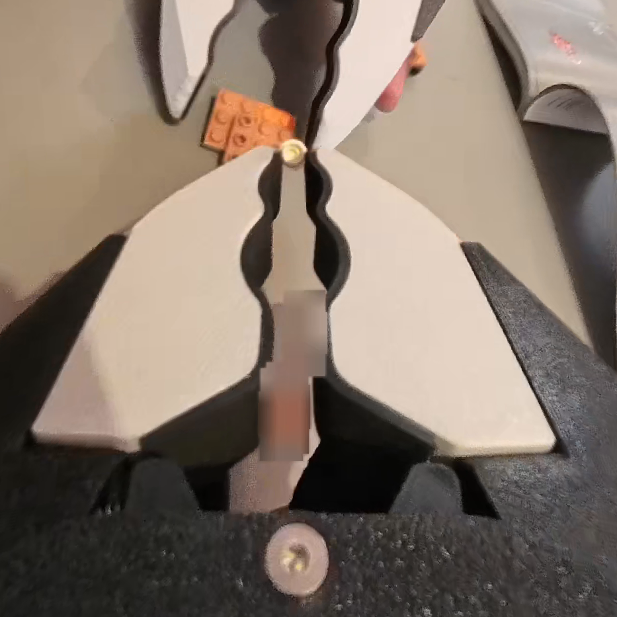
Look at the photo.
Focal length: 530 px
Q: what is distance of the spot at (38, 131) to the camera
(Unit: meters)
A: 0.163 m.
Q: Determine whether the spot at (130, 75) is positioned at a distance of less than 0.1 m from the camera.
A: No.
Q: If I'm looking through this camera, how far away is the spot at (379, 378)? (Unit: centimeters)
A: 7.6 cm.
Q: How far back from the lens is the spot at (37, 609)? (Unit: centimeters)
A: 5.3 cm.
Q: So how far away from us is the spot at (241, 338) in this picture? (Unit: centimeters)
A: 8.0 cm.
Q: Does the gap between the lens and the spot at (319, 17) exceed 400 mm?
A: No.
